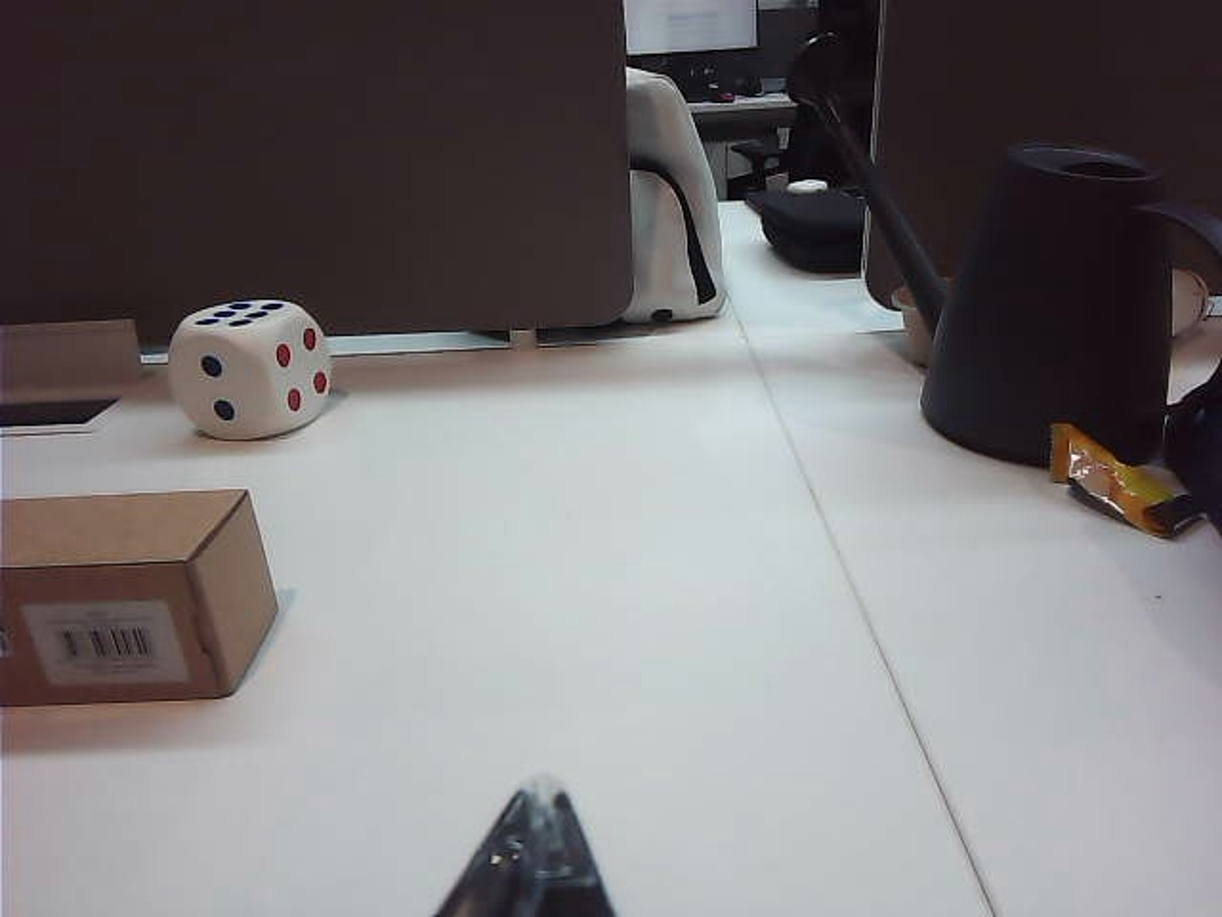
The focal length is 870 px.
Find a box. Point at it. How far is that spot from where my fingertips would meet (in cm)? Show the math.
Where the fingertips would meet: pixel (540, 794), depth ≈ 9.6 cm
Box: pixel (123, 593), depth ≈ 34.5 cm
Ahead = object depth - fingertip depth = 34.5 - 9.6 = 24.9 cm
Right of the fingertips ≈ -18.8 cm
Down from the fingertips ≈ 1.7 cm
Total distance = sqrt(ahead^2 + right^2 + down^2) = sqrt(24.9^2 + (-18.8)^2 + 1.7^2) = 31.2 cm
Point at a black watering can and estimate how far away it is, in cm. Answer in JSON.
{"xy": [1058, 304], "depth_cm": 49.0}
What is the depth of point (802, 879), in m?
0.275
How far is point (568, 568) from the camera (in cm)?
44.6
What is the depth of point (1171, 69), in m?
0.631
